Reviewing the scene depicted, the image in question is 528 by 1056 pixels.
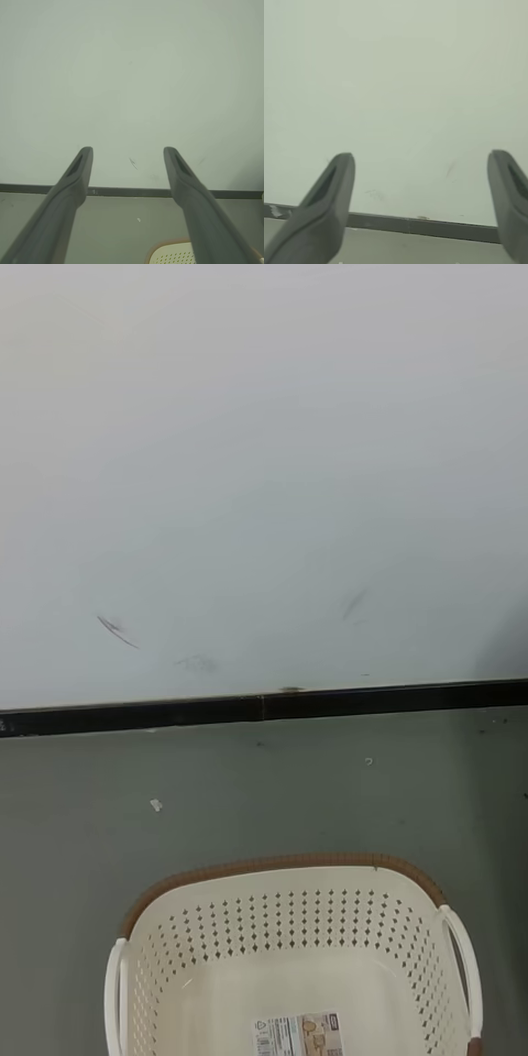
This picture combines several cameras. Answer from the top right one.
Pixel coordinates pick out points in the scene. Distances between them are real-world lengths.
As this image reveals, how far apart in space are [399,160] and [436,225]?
7.03 inches

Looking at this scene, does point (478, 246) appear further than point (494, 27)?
Yes

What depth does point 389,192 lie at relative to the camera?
71.9cm

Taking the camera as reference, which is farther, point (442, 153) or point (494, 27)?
point (442, 153)

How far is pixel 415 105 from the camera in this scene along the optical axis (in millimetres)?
596

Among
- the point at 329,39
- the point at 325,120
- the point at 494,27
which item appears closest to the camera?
the point at 494,27

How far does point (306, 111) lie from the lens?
26.51 inches

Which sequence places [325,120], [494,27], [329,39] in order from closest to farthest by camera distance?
1. [494,27]
2. [329,39]
3. [325,120]

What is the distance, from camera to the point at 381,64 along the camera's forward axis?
22.75 inches

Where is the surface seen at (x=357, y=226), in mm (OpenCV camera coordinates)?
(-90, 224, 791)

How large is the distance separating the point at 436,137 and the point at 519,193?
52.9cm

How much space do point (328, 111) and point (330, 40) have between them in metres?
0.140

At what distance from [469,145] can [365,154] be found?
0.694 ft

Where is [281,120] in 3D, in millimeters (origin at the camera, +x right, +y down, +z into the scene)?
(-234, -24, 703)

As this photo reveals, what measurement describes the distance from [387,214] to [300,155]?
0.760 feet

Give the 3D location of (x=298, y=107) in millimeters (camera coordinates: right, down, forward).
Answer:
(-192, -47, 675)

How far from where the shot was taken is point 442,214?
2.319 ft

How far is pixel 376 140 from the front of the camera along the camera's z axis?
0.658 m

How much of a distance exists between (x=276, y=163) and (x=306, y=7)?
369 millimetres

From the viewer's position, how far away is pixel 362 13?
0.544 m

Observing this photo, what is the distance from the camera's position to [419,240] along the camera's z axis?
0.742m

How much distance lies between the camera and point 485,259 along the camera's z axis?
2.221ft
